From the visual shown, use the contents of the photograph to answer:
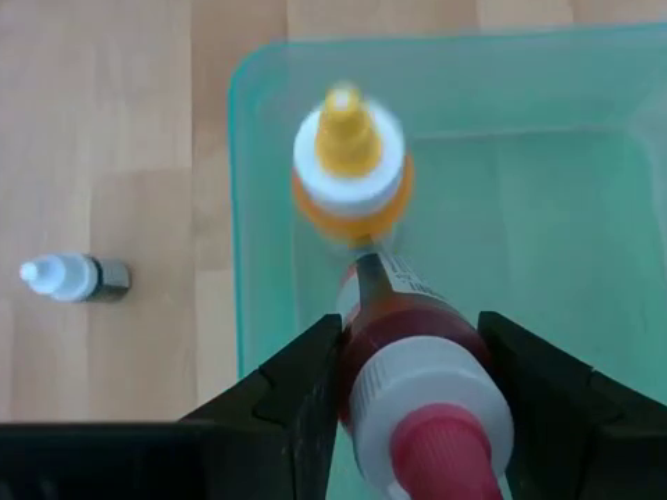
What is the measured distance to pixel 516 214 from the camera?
200 millimetres

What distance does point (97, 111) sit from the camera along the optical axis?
0.734ft

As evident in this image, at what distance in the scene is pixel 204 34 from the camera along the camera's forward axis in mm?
226

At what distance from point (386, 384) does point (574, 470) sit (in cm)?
3.0

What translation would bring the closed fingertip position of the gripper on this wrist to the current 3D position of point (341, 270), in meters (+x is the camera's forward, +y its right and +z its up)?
(0.094, -0.016, 0.011)

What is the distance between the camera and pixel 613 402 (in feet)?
0.195

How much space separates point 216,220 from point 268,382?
153 millimetres

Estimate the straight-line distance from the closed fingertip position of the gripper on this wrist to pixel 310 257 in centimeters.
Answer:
10.2

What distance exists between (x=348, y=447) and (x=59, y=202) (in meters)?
0.172

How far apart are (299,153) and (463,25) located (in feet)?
0.512

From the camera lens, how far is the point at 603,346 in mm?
187

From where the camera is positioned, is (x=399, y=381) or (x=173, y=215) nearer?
(x=399, y=381)

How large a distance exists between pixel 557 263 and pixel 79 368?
8.52 inches

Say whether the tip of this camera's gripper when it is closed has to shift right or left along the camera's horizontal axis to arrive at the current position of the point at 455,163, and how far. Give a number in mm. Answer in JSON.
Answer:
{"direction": "right", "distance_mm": 37}

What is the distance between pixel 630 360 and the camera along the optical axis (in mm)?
185

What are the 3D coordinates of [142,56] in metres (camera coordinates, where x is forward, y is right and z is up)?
(0.227, -0.092, 0.094)

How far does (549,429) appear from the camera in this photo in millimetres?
66

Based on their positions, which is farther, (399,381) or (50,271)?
(50,271)

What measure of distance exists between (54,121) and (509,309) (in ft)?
0.752

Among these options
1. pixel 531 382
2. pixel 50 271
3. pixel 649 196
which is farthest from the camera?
pixel 649 196

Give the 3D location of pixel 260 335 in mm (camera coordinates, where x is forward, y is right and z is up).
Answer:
(200, -32, -37)

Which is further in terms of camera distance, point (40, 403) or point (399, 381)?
point (40, 403)

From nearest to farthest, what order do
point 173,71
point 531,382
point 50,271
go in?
point 531,382 → point 50,271 → point 173,71

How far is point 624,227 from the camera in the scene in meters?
0.195

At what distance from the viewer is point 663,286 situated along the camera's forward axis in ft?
0.621

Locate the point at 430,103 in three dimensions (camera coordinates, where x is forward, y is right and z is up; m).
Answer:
(0.206, 0.045, 0.068)

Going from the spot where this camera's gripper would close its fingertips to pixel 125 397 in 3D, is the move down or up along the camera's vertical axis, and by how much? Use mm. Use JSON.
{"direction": "down", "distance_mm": 44}
